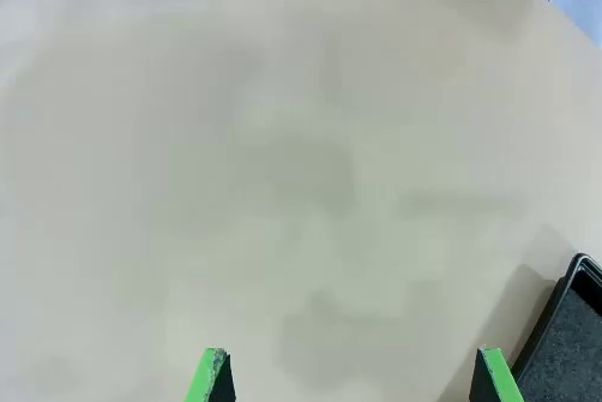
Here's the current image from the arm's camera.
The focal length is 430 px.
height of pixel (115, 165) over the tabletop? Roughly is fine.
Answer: Its height is 0.00 m.
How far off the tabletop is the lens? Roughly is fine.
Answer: The camera is at 0.25 m.
